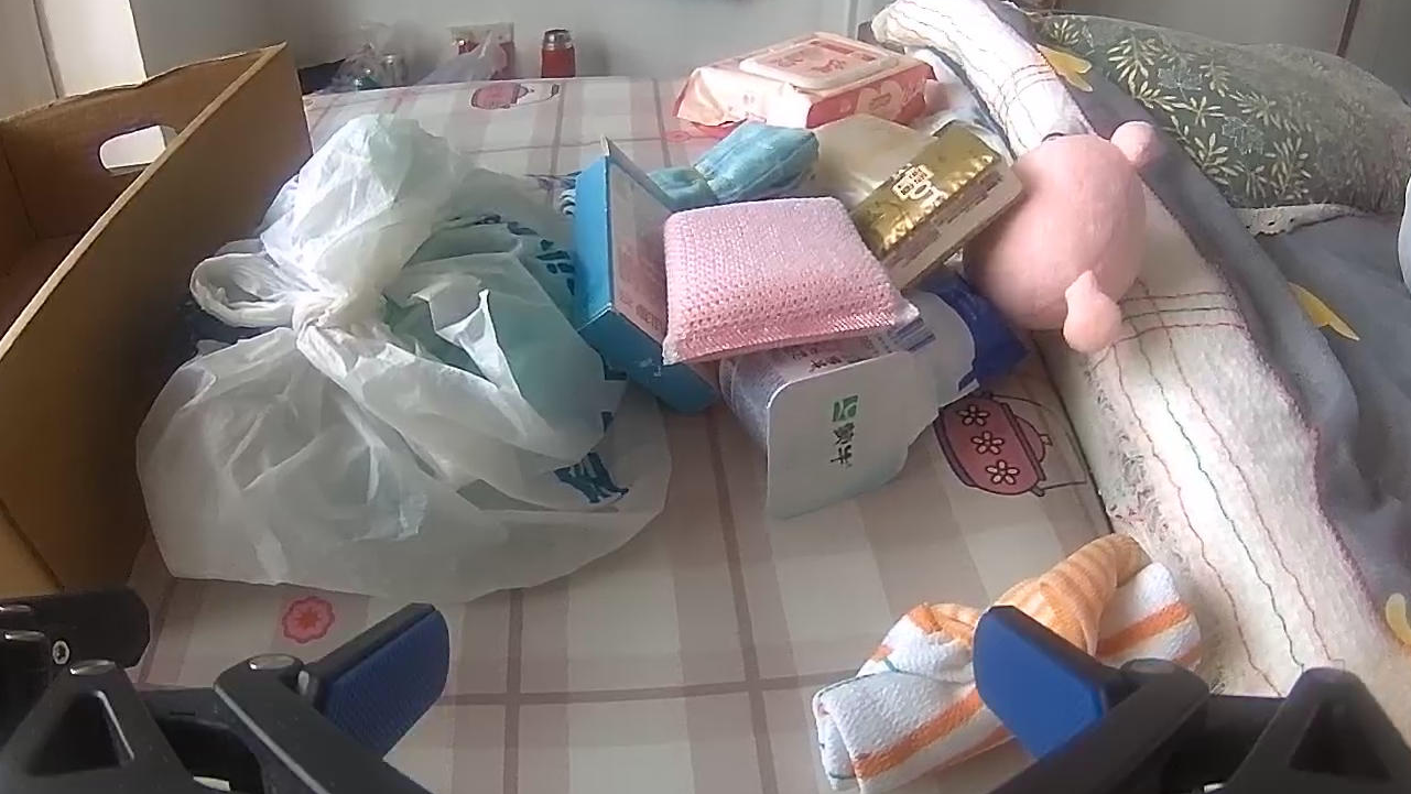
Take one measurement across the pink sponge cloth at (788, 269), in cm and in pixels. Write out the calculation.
Real size ≈ 7.8 cm
Endpoints: (667, 290), (871, 256)
Apparent size = sqrt((871 - 667)^2 + (290 - 256)^2) = 207 px
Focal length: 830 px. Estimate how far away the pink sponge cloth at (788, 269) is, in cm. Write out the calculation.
Depth = focal length * real size / apparent size = 830 * 7.8 / 207 = 31.3 cm
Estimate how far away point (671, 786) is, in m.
0.220
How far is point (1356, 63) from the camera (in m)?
1.645
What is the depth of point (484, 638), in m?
0.256
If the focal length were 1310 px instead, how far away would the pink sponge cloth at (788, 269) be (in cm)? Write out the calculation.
Depth = focal length * real size / apparent size = 1310 * 7.8 / 207 = 49.4 cm
